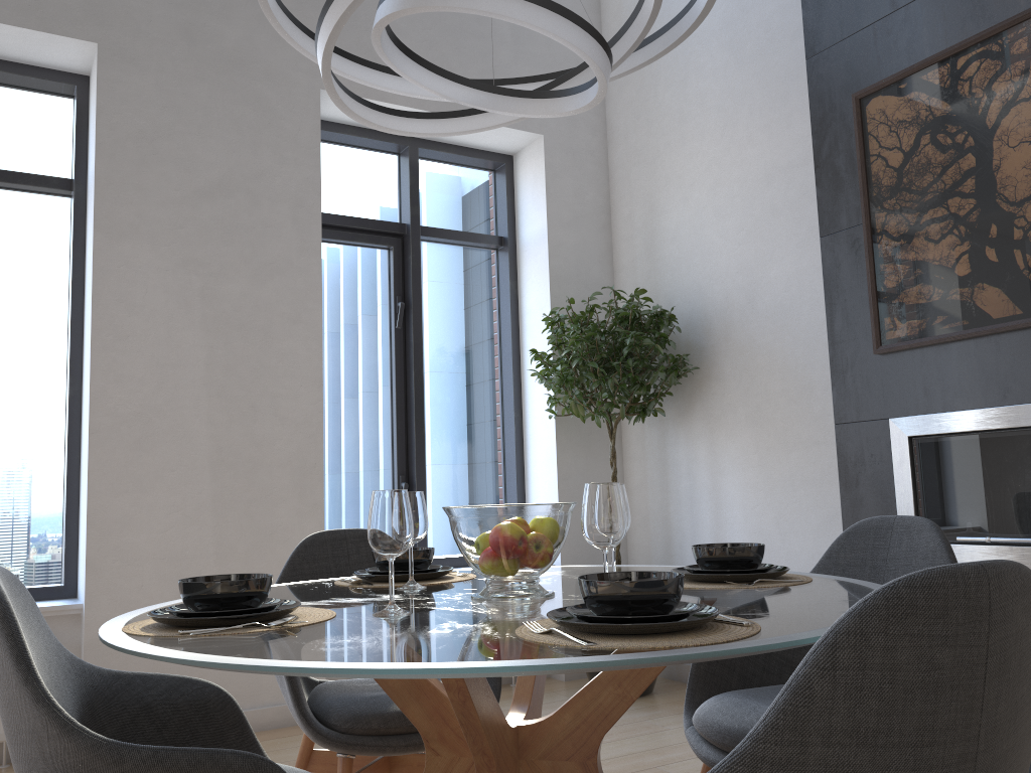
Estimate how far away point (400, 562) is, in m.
2.244
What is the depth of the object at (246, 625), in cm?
157.2
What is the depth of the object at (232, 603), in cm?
157.8
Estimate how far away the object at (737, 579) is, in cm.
198.3
